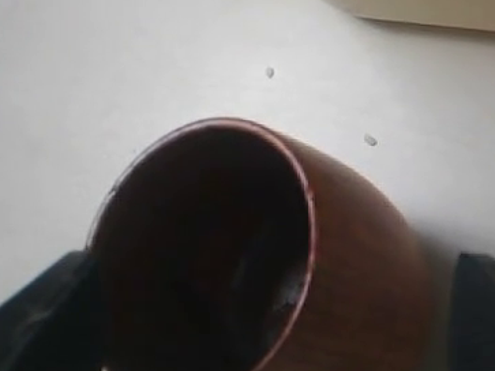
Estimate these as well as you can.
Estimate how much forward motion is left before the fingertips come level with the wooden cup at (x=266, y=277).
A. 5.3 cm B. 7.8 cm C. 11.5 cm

B.

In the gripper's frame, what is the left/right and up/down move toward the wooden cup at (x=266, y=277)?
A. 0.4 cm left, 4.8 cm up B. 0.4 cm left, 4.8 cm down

B.

